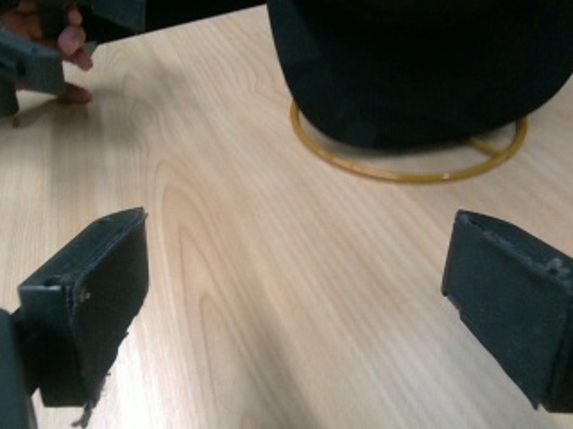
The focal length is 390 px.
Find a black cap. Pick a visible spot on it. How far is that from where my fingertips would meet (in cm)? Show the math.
Where the fingertips would meet: pixel (288, 236), depth ≈ 11.2 cm
Black cap: pixel (432, 61), depth ≈ 22.8 cm
Ahead = object depth - fingertip depth = 22.8 - 11.2 = 11.6 cm
Right of the fingertips ≈ 9.4 cm
Down from the fingertips ≈ -9.6 cm
Straight-line distance = √(ahead² + right² + down²) = √(11.6² + 9.4² + (-9.6)²) = 17.8 cm
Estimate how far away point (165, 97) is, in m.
0.333
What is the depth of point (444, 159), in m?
0.242
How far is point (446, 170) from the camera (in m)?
0.235
